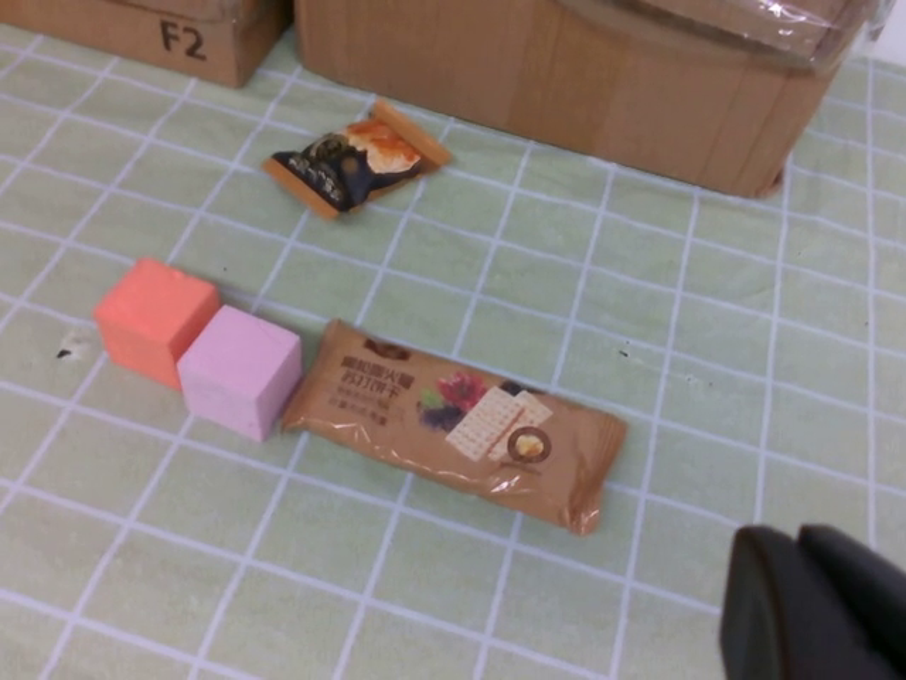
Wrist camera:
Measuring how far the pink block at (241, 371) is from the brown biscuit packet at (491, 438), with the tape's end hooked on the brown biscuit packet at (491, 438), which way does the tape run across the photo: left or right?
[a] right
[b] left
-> b
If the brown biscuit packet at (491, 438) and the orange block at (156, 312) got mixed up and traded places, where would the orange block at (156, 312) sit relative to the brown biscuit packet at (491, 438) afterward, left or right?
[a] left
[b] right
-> b
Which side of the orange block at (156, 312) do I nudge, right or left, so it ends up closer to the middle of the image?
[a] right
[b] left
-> b
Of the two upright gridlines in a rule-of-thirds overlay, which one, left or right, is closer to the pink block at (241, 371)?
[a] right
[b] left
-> b
